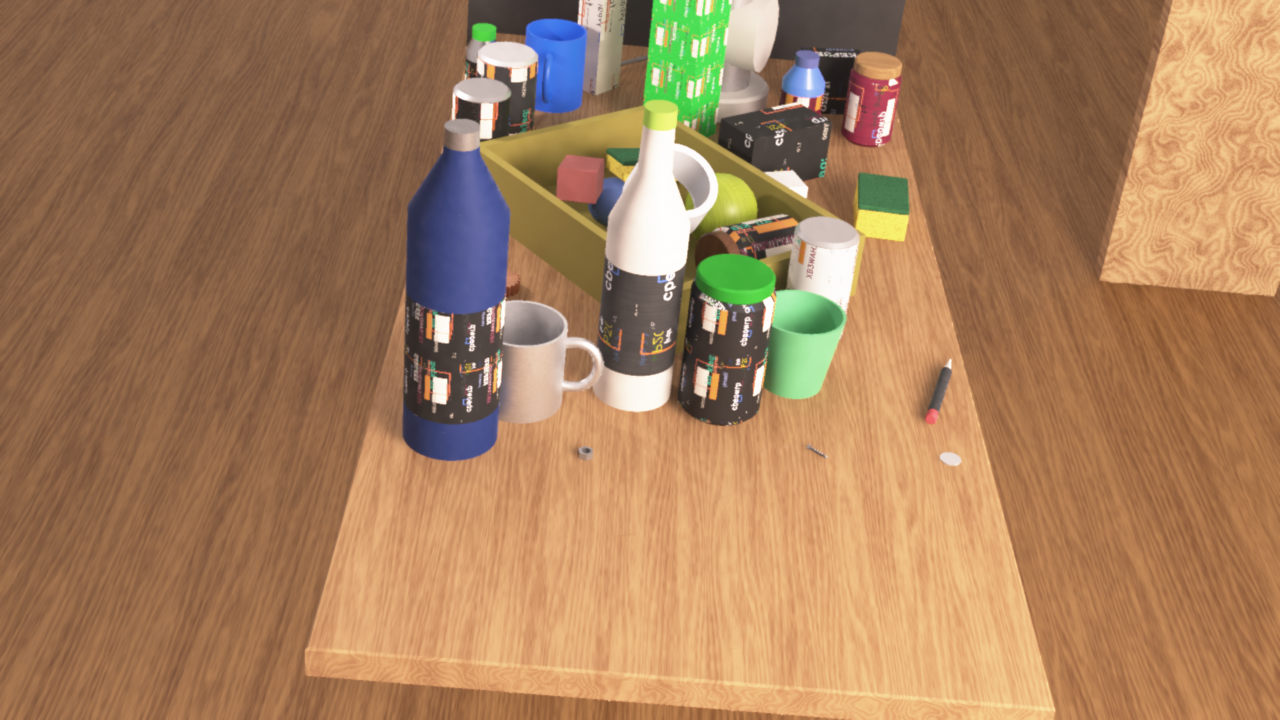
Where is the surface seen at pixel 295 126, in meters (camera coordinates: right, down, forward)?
(-0.761, -0.516, 3.848)

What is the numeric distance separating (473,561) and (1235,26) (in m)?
2.346

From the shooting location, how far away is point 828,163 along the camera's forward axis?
2.199 metres

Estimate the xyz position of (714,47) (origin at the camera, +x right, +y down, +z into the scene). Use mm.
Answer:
(92, -387, 2158)

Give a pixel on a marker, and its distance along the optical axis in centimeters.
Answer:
(939,394), 173.2 centimeters

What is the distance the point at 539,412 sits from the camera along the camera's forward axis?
1.642m

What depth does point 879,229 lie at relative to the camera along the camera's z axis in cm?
202.5

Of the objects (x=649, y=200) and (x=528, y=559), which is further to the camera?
(x=649, y=200)

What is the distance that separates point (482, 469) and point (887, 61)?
3.031ft

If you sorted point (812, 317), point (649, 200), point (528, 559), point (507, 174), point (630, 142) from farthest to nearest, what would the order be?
point (630, 142) > point (507, 174) > point (812, 317) > point (649, 200) > point (528, 559)

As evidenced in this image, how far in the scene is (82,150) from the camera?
3.654m

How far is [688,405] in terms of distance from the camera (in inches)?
65.63

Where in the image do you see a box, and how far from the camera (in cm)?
[779,139], 208.5 cm

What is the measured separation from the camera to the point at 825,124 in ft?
6.951

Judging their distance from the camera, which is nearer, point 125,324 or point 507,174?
point 507,174

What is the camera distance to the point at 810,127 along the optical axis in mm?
2106

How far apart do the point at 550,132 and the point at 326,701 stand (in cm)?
84.7

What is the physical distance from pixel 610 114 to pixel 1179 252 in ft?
6.017

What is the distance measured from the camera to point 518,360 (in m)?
1.604
